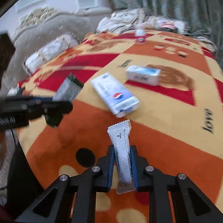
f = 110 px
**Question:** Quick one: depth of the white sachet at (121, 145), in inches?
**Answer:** about 4.1in

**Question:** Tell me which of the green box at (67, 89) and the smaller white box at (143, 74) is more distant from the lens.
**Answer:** the smaller white box

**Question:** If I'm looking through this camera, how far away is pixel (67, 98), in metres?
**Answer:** about 0.121m

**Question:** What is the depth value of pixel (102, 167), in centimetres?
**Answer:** about 7.4cm

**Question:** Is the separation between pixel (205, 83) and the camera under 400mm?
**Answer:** yes

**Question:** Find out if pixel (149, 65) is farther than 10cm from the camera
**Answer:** yes

